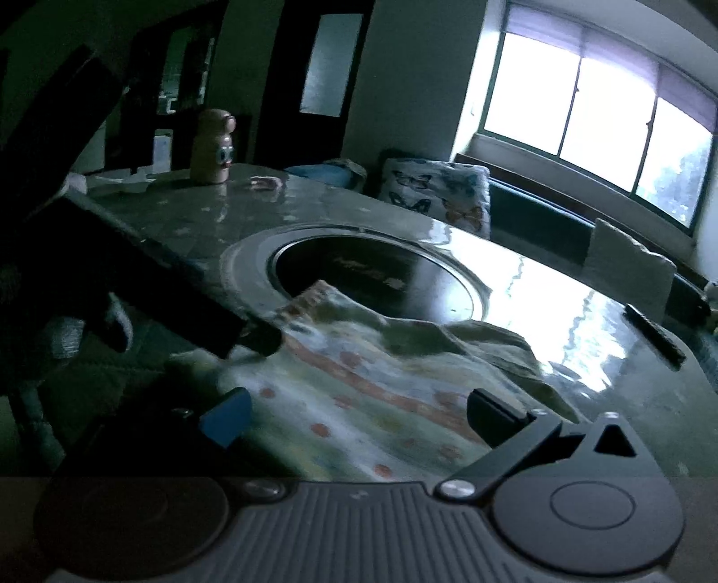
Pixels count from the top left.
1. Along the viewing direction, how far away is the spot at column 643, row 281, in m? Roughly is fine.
1.3 m
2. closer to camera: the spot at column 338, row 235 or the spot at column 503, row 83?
the spot at column 338, row 235
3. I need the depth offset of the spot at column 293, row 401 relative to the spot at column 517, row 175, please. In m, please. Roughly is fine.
-1.8 m
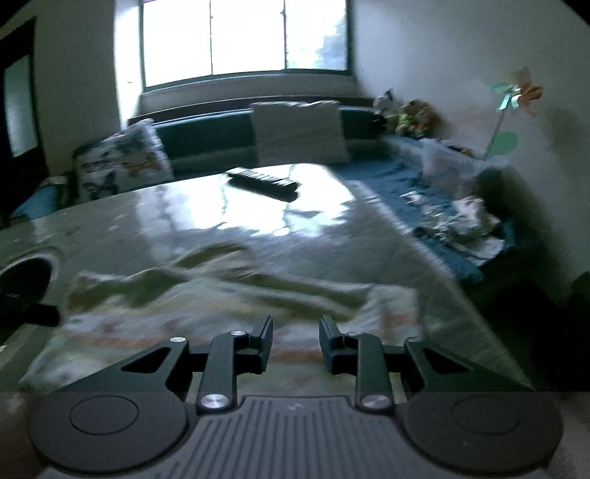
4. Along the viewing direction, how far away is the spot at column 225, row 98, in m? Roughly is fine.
2.1 m
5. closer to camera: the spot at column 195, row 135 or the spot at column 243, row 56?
the spot at column 195, row 135
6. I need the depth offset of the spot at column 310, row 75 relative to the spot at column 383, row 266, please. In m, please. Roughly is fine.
1.9 m
